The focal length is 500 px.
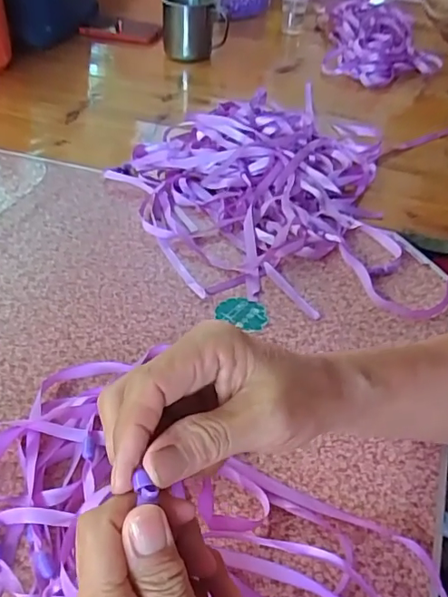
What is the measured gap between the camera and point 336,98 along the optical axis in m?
0.801

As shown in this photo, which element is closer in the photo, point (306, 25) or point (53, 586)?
point (53, 586)

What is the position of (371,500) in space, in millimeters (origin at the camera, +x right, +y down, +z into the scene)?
(98, 138, 323)

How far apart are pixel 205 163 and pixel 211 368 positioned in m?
0.419

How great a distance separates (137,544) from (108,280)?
32.8cm

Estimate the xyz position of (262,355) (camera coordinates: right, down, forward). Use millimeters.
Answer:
(17, 29, 233)

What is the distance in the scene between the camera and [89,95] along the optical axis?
0.781 m

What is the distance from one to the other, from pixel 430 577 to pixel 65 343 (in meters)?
0.315

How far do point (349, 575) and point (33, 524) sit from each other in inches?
7.55

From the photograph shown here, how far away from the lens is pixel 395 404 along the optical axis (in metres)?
0.292

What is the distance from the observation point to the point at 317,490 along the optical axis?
328 millimetres

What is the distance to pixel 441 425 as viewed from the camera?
32.6 centimetres

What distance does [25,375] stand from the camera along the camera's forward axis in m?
0.386

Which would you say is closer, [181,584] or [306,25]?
[181,584]

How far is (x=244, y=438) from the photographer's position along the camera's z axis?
0.698 ft

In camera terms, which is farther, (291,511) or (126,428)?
(291,511)

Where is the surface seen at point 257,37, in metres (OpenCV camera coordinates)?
(0.049, -0.417, 0.965)

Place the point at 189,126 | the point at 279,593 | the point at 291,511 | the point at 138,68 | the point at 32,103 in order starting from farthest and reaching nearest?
1. the point at 138,68
2. the point at 32,103
3. the point at 189,126
4. the point at 291,511
5. the point at 279,593

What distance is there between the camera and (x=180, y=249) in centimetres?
51.7

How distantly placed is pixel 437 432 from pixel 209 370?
0.632ft

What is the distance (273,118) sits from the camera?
0.661 m

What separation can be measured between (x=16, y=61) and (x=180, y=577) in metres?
0.866

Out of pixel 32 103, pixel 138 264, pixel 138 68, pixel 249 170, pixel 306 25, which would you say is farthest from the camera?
pixel 306 25
